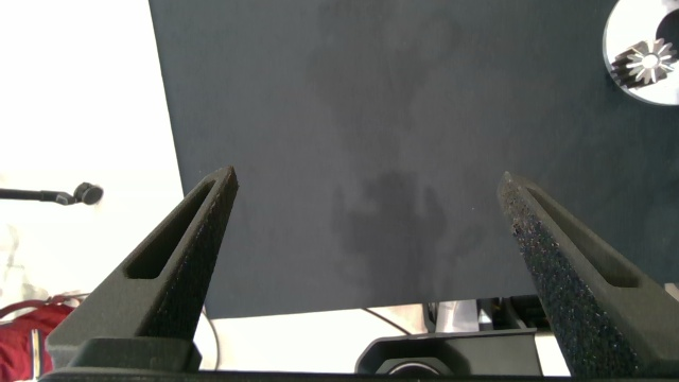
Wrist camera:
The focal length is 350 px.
[INFO] pixel of the small gear: x=647, y=64
[INFO] distance from camera to the spot at x=515, y=170: 15.3 in
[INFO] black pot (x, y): Can't see any black pot
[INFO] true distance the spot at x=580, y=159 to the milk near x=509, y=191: Not visible
[INFO] pixel of the disc: x=637, y=86
